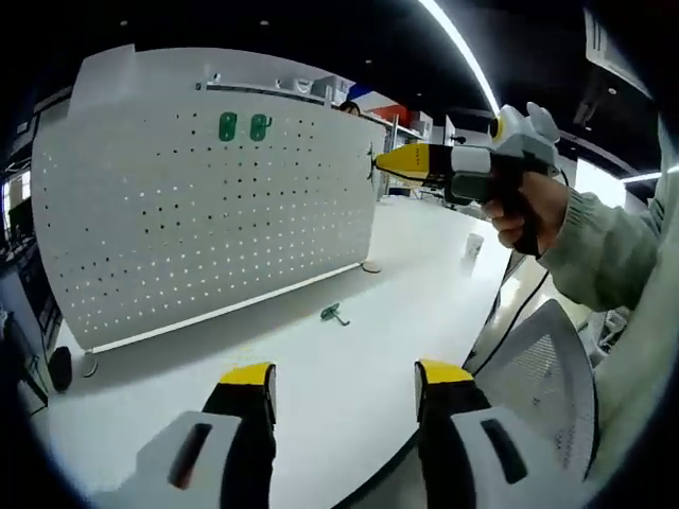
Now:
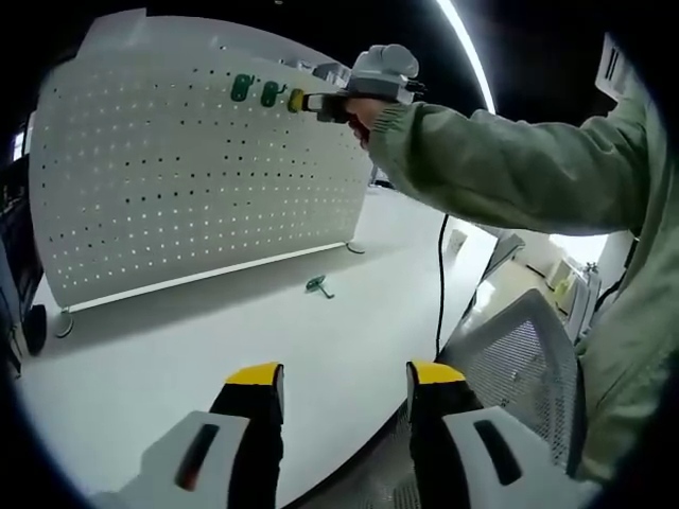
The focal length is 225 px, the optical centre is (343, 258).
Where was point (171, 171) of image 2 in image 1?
[172, 218]
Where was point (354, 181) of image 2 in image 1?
[362, 201]
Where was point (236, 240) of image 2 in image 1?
[247, 276]
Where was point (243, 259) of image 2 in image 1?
[256, 293]
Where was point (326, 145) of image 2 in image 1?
[325, 170]
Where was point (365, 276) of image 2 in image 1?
[381, 297]
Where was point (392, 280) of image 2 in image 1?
[409, 298]
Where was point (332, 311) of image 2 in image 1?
[348, 338]
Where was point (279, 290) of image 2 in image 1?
[294, 321]
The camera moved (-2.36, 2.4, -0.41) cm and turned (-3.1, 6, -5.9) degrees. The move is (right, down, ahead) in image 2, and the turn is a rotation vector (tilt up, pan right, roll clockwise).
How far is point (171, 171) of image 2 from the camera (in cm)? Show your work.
Same point in image 1: (172, 218)
Lens distortion: too large to triangulate
Depth by eye ≈ 22.1 cm
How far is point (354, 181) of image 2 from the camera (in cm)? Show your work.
Same point in image 1: (362, 201)
Lens distortion: small
Without the rotation = (362, 201) rotated by (3.1, -6, 5.9) degrees = (345, 189)
Parallax in x = 345 - 354 = -9 px, too small to triangulate
Depth by eye ≈ 51.6 cm
